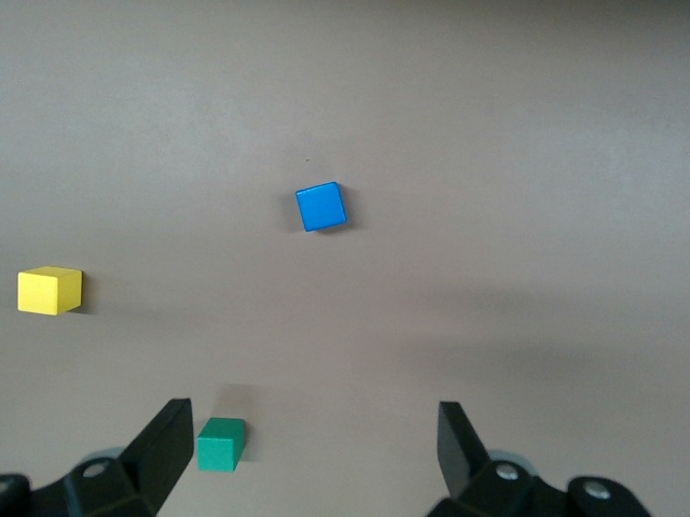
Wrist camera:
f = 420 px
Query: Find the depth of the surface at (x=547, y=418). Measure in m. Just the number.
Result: 0.579
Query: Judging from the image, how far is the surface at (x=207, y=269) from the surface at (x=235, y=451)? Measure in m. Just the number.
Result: 0.247
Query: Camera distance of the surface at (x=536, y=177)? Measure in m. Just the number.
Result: 0.526
